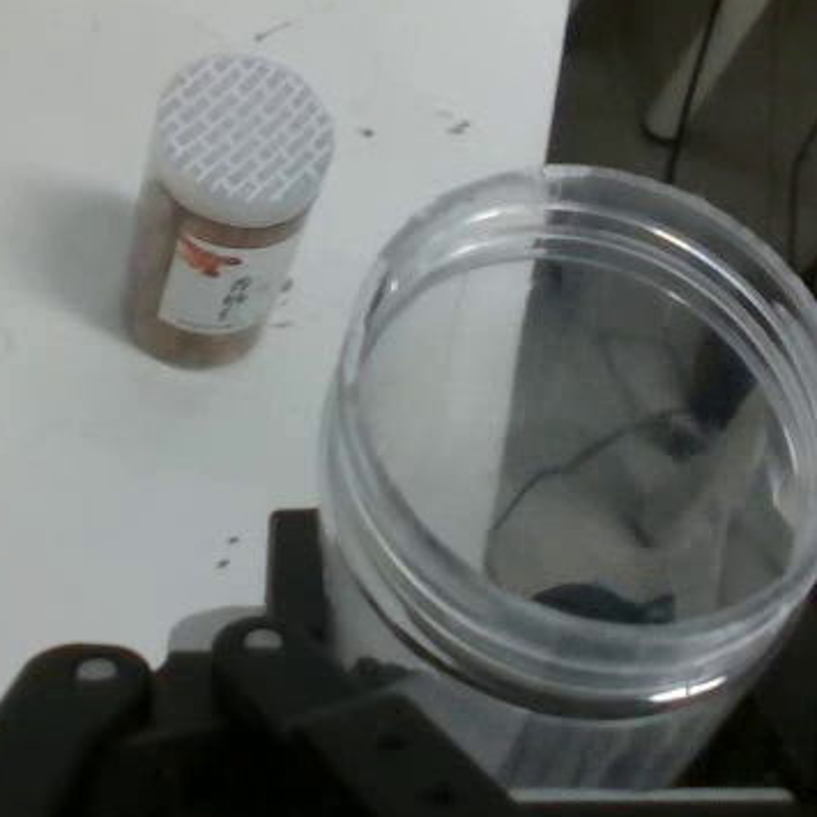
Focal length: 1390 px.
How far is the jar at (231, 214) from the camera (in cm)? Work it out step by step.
True span ≈ 5.8 cm
Edge pixels: (142, 195), (299, 229)
Apparent span = √((299 - 142)² + (229 - 195)²) = 161 px
Distance = focal length × true span / apparent span = 1390 × 5.8 / 161 = 50.1 cm
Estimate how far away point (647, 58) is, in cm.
147.7
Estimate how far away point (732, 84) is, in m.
1.478
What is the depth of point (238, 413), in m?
0.564
